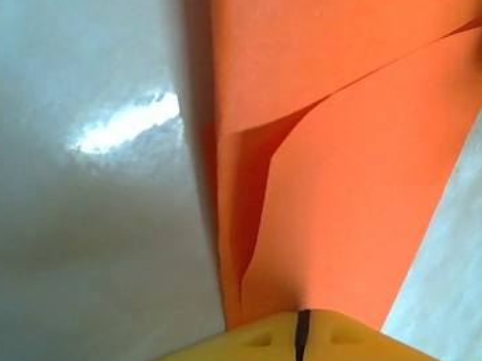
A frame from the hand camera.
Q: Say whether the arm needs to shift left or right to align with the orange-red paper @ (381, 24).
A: right
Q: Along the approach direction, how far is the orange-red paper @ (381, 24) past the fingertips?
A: approximately 0.015 m
